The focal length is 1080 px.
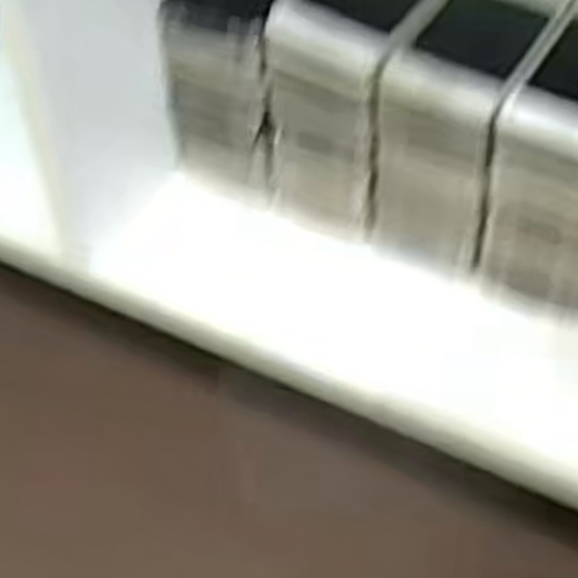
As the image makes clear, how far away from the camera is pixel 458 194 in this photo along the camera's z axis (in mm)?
508

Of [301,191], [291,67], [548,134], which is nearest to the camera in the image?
[548,134]

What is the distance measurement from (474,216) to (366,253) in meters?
0.072

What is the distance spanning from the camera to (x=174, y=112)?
571 millimetres

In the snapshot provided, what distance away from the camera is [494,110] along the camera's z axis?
1.541ft

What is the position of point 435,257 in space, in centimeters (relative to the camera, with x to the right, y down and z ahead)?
(7.5, -1.6, 54.4)

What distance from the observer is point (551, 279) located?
508 mm

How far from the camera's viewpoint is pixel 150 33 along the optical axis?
1.754ft

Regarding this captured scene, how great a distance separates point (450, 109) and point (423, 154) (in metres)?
0.032

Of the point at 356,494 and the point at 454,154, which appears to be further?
the point at 356,494

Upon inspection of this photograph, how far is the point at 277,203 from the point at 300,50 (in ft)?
0.329

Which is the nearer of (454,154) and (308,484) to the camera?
(454,154)

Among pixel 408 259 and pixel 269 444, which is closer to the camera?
pixel 408 259

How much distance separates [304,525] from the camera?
0.625 metres

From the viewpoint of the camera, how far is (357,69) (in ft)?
1.612

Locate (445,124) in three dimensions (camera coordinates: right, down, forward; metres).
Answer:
(0.071, -0.074, 0.486)

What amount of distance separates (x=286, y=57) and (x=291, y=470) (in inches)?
9.79

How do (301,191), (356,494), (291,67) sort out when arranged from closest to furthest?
1. (291,67)
2. (301,191)
3. (356,494)

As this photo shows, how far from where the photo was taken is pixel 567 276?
49.9 cm

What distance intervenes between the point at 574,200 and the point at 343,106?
117mm

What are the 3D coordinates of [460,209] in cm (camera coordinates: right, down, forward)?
(8.2, -3.8, 51.3)

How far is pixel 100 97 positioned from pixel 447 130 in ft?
0.552

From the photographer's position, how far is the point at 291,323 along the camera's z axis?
563 mm
